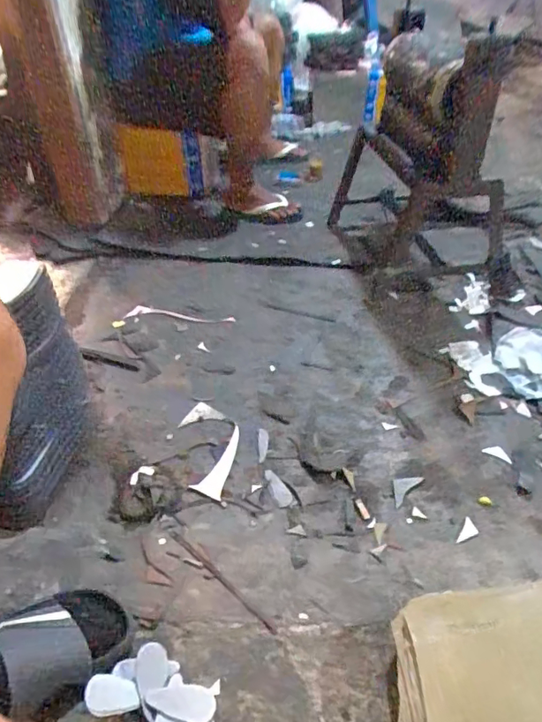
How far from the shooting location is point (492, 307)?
1.123 meters

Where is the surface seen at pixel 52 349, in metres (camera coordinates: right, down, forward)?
(-0.312, -0.016, 0.711)

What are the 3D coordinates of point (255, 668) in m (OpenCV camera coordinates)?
(-0.017, 0.336, 0.544)

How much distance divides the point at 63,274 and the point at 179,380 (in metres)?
0.573

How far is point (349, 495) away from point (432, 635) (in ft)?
0.929

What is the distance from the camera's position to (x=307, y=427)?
0.887 metres

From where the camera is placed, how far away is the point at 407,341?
1.062m

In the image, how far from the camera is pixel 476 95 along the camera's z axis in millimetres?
936

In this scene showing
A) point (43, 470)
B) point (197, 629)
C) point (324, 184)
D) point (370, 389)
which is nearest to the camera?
point (197, 629)

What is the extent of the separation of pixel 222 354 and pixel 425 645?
66.9 cm

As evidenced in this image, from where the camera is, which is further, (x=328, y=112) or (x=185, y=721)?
(x=328, y=112)

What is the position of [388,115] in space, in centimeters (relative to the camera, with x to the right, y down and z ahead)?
(26.7, -55.8, 113.2)

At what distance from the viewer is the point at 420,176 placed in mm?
1207

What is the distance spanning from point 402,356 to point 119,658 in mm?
729

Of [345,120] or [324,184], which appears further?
[345,120]

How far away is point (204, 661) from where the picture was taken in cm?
55.0

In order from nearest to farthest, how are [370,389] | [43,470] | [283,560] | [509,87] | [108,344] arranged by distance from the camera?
1. [283,560]
2. [43,470]
3. [370,389]
4. [108,344]
5. [509,87]

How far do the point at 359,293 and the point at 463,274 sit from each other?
25.0 centimetres

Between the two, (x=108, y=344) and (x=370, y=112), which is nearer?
(x=108, y=344)

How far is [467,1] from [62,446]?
253.2cm

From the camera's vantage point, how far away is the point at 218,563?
2.201ft

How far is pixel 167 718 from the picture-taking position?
49.7 centimetres

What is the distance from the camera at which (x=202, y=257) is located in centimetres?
138.0
